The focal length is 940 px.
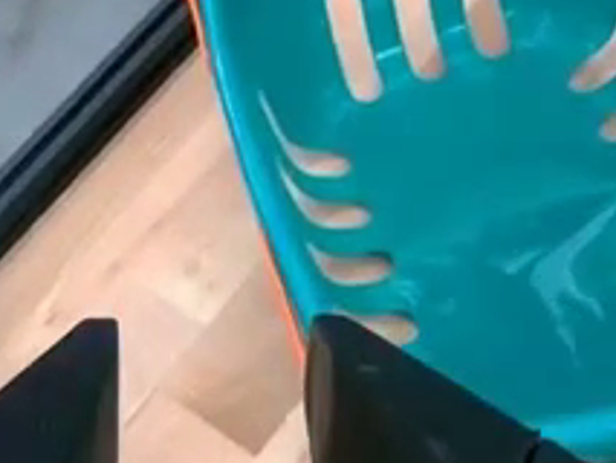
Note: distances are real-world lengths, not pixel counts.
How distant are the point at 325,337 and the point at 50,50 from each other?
1769 mm

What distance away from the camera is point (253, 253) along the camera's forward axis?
37.3 cm

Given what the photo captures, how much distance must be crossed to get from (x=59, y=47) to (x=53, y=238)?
57.72 inches

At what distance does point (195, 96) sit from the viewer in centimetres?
42.1

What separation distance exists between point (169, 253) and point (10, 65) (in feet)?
4.989

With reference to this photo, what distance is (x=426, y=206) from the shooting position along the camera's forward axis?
0.373m

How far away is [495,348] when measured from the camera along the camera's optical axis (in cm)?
33.4

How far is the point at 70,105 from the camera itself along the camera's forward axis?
41.4 cm

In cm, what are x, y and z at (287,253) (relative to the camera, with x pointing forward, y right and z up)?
(25.6, -0.7, -0.6)

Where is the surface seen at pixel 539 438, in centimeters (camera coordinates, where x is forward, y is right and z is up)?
(8.2, 1.8, -1.7)

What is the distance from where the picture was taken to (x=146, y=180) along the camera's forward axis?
40.1cm

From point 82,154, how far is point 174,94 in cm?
5.1

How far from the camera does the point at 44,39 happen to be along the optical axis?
1780mm

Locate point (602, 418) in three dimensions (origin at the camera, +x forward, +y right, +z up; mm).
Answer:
(225, 64, -41)

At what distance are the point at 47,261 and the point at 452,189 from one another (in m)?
0.167

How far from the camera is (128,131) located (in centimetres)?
41.6

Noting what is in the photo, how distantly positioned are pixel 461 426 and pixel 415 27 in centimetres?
34.0

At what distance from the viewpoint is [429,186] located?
0.378 m
